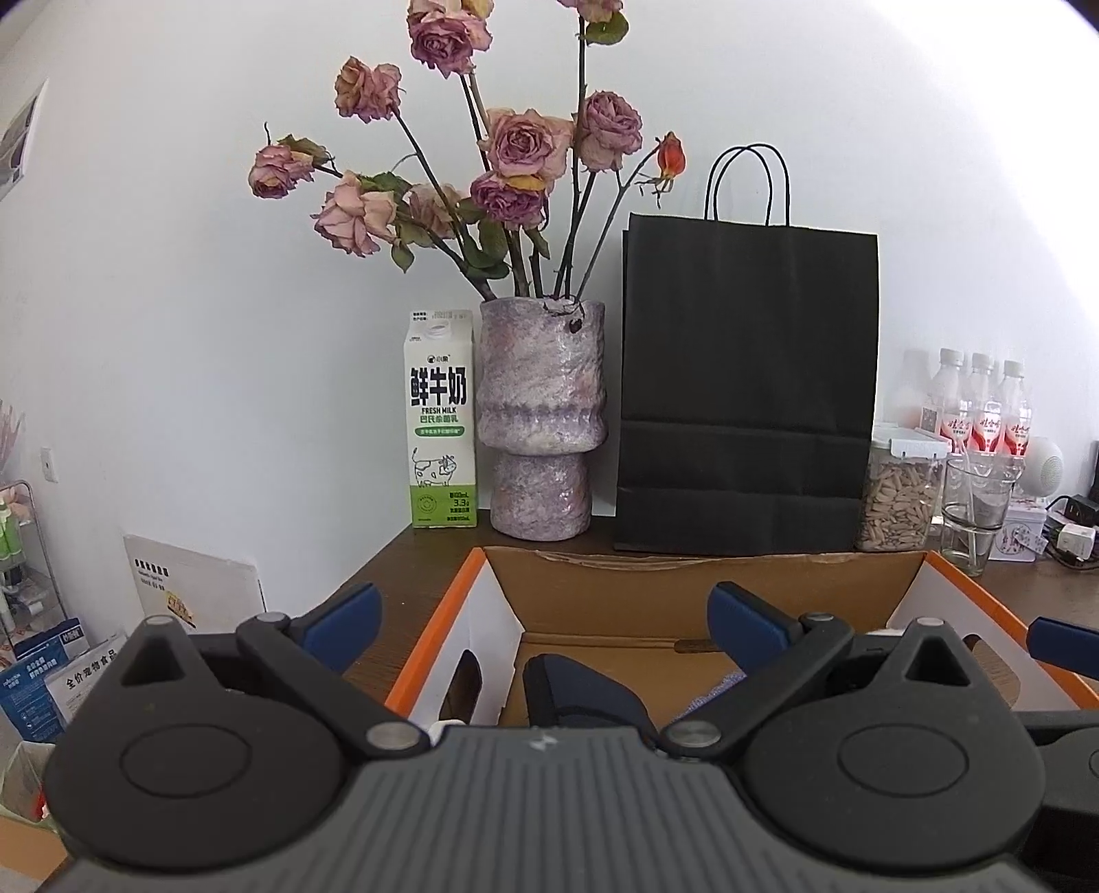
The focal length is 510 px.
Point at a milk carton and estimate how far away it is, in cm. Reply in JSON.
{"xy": [440, 336], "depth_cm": 51.7}
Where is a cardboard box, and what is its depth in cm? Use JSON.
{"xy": [631, 618], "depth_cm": 33.1}
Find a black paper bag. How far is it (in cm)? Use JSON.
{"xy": [749, 330], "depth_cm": 45.0}
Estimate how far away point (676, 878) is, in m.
0.035
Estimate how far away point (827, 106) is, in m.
0.453
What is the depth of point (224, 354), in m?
0.676
